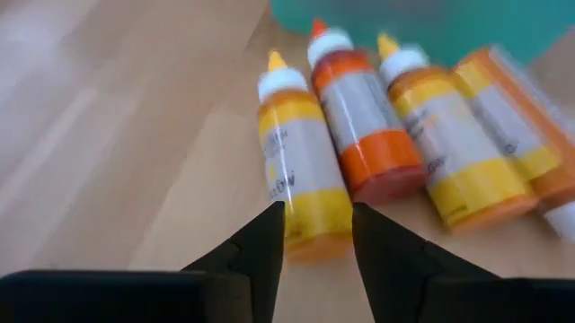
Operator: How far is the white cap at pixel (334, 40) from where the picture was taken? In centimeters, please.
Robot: 17.1 cm
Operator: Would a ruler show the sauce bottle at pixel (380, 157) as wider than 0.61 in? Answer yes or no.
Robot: yes
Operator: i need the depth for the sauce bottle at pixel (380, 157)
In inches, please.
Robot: 5.0 in
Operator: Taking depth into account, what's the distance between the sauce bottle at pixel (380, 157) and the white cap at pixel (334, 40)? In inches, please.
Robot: 3.3 in
